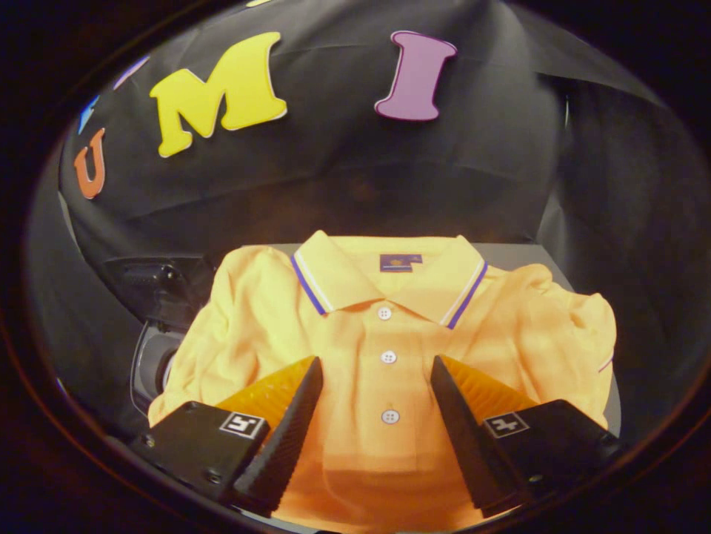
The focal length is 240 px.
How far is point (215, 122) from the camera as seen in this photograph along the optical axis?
1.196ft

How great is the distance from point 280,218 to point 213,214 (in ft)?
0.689

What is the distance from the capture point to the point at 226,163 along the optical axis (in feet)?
1.528

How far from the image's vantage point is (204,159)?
441 millimetres

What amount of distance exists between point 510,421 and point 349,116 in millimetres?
557

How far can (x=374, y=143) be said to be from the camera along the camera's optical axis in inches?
18.27

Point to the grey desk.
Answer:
(530, 255)

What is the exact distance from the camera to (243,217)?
0.606 m

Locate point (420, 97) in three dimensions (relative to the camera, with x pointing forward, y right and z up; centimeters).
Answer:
(35.7, 12.0, 40.6)

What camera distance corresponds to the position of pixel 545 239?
44.8 centimetres

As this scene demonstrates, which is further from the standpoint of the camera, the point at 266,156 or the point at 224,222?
the point at 224,222

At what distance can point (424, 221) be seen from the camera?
0.639m

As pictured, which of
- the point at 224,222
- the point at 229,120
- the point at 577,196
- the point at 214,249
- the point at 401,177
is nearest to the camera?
the point at 577,196

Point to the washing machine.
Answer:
(157, 338)

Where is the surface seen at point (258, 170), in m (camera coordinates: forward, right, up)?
(0.498, -0.239, 0.262)

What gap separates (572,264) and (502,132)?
37.5 cm

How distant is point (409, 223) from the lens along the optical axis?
0.649 metres

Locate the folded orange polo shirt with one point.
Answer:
[385,334]

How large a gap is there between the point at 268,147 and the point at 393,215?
1.264 feet

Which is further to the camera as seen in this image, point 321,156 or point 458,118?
point 321,156
